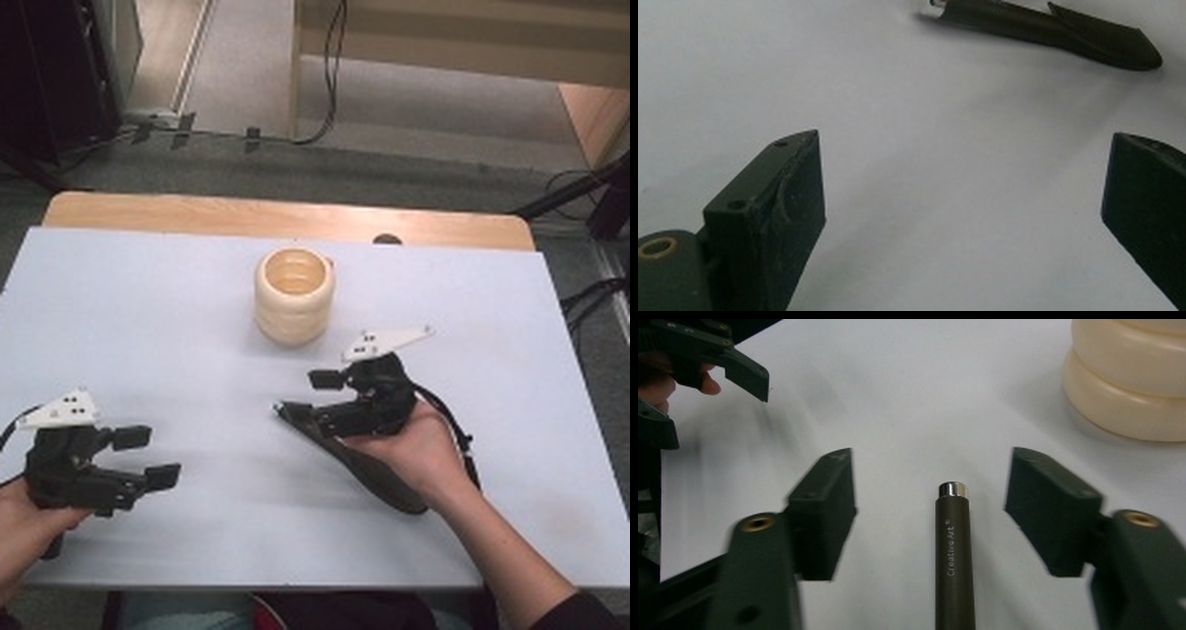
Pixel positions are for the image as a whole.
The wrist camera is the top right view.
[request] How far is the handle at column 1041, row 19 from where the picture was taken?
[reply] ~25.8 centimetres
[request] distance camera the spot at pixel column 1074, row 197
[reply] ~20.3 centimetres
[request] Is the camera closer to the spot at pixel column 826, row 274 than to the spot at pixel column 975, row 85? Reply YES or NO.
[reply] YES
[request] Say which is more distant from the camera: the spot at pixel column 808, row 173 or the spot at pixel column 792, row 75.
[reply] the spot at pixel column 792, row 75
[request] Estimate depth: the spot at pixel column 977, row 213.
[reply] ~17.6 centimetres
[request] Estimate depth: the spot at pixel column 850, row 199.
[reply] ~15.7 centimetres
[request] Measure the straight-line distance from the spot at pixel column 826, row 274 to the handle at column 1041, row 19.
[reply] ~20.7 centimetres
